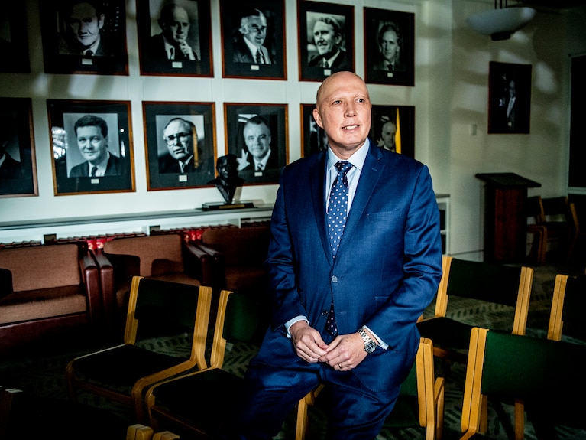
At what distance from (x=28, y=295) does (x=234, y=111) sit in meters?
2.91

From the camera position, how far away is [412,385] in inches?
73.0

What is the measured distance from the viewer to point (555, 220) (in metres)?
7.65

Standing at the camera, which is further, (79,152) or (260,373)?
(79,152)

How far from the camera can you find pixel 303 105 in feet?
19.6

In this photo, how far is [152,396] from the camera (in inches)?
80.8

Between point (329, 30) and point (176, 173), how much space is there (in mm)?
2623

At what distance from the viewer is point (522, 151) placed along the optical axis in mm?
7159

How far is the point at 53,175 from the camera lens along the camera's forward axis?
16.0ft

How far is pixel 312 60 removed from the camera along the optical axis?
5.94 m

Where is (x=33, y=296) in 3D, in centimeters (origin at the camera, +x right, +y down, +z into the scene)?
(-212, 63, 394)

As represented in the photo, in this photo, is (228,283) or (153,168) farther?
(153,168)

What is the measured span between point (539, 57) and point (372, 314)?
6962mm

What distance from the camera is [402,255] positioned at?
1802 millimetres

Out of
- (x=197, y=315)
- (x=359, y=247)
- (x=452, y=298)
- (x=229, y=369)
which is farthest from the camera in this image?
(x=452, y=298)

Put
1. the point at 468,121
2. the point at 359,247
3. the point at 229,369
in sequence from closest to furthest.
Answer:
the point at 359,247 → the point at 229,369 → the point at 468,121

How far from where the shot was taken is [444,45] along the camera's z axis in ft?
21.2

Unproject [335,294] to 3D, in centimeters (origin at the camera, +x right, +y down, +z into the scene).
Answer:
(15, 27, 174)

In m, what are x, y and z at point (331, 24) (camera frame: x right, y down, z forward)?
(0.49, -2.45, 5.98)

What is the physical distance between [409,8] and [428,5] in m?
0.30

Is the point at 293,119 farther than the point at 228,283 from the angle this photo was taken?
Yes

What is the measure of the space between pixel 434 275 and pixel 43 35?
15.2 feet

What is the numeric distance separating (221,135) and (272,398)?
166 inches
